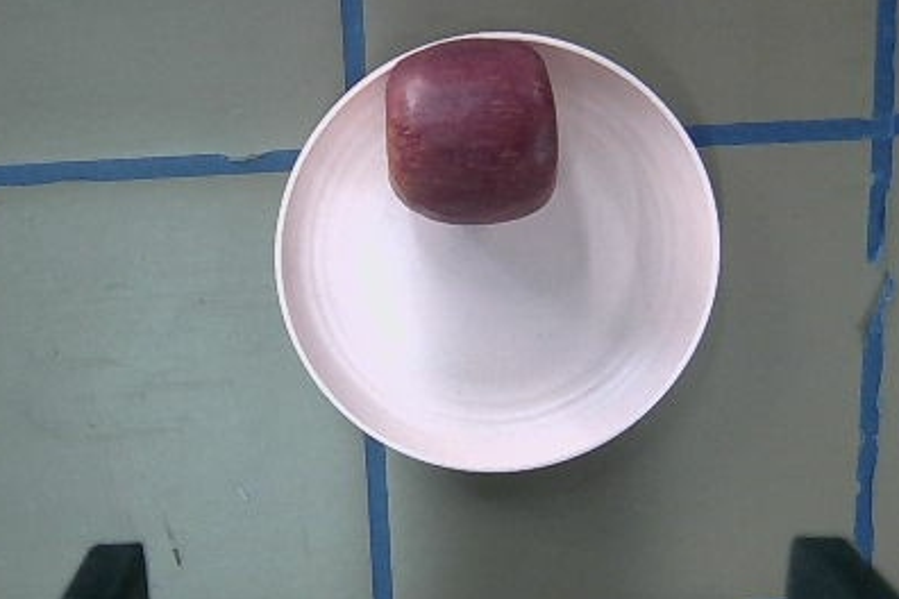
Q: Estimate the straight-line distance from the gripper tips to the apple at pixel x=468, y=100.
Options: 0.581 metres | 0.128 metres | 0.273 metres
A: 0.273 metres
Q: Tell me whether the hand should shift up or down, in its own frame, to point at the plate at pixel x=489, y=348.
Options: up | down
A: down
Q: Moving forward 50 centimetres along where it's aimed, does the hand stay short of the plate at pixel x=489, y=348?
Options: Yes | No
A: No
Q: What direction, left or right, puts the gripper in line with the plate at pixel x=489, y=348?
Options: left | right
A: right
